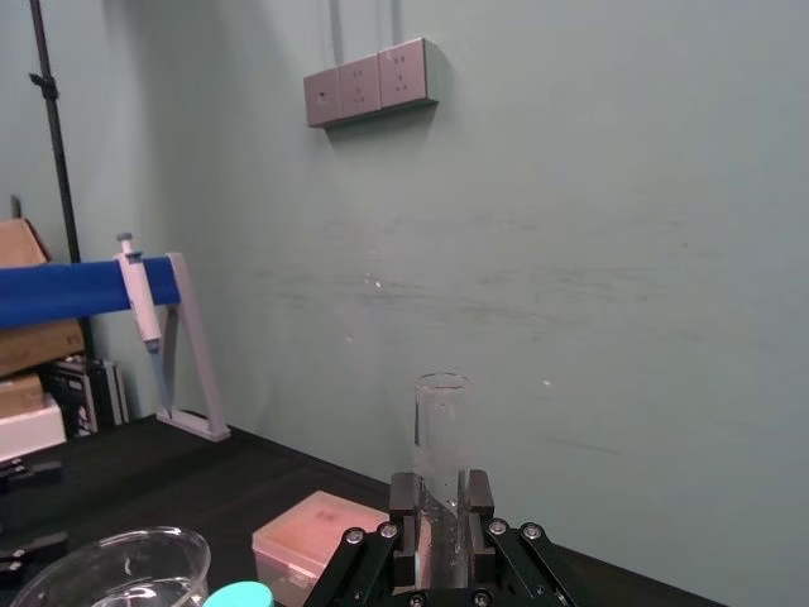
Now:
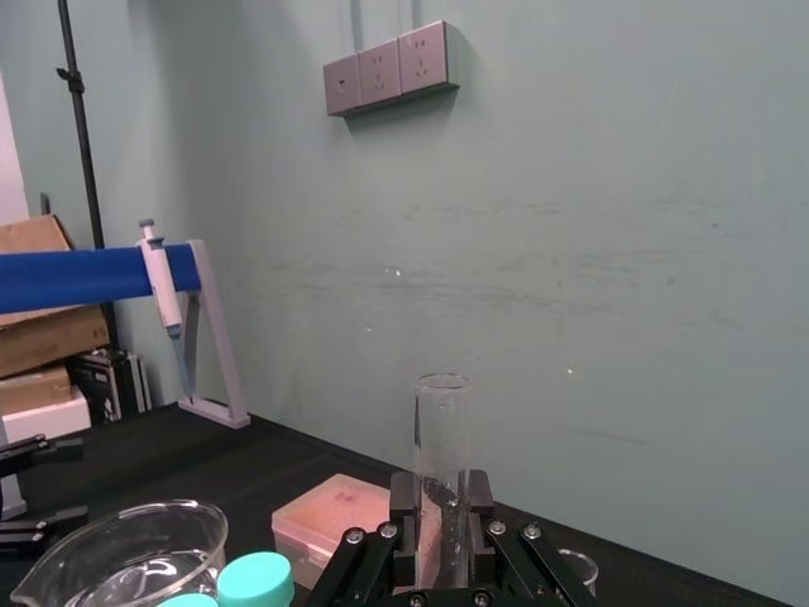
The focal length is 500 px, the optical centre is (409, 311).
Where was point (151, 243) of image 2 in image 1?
[129, 257]
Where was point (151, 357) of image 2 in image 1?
[127, 363]
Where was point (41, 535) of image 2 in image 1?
[18, 564]
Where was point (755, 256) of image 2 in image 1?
[721, 274]
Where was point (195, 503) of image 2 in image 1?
[177, 531]
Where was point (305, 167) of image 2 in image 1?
[285, 177]
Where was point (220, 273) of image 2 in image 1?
[199, 281]
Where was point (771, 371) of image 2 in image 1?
[736, 384]
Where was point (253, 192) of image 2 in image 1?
[232, 201]
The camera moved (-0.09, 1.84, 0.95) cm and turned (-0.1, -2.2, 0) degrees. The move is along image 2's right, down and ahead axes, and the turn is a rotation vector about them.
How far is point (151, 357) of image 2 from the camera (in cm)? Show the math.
Match in image 1: (127, 363)
Lens distortion: small
Corrected for the turn = (127, 363) rotated by (0.1, 2.2, 0) degrees = (152, 361)
Parallax in y = 361 - 357 = 4 px, too small to triangulate
Depth by eye ≈ 167.3 cm
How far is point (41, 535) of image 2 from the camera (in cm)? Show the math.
Match in image 1: (18, 564)
Lens distortion: small
Corrected for the turn = (18, 564) rotated by (0.1, 2.2, 0) degrees = (48, 556)
Parallax in y = 556 - 535 = 21 px
Pixels from centre = 556 - 311 = 245 px
Depth = (focal length · move down - pixels from centre · move ahead) / parallax = (500 · 1.84 - 245 · 0.95) / 21 = (920 - 232.75) / 21 = 687.25 / 21 = 32.7 cm
